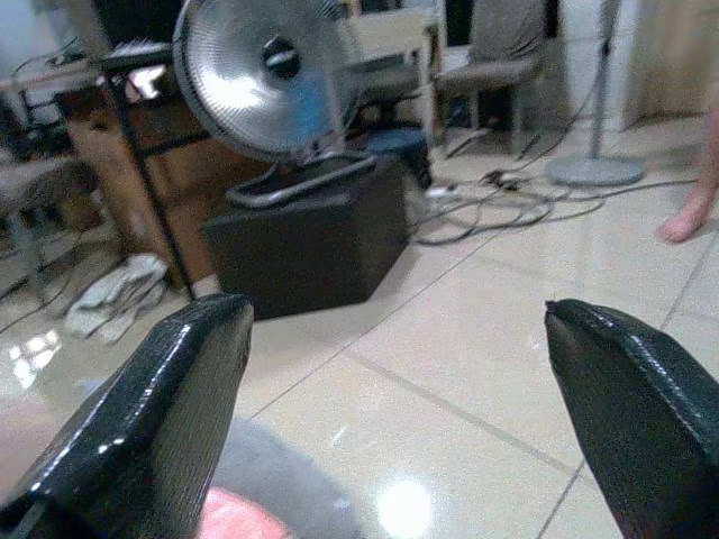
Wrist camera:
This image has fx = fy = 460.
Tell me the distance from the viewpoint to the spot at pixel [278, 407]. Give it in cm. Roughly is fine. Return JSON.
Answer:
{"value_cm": 81}
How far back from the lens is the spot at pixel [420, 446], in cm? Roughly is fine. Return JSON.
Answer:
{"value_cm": 71}
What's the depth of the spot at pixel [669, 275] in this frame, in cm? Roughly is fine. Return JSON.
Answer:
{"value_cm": 98}
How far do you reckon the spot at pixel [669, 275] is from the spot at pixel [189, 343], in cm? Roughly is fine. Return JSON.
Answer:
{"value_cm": 113}
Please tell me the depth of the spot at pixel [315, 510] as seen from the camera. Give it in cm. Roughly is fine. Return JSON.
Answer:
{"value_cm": 48}
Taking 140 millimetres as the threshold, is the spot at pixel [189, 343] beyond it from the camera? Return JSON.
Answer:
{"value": false}
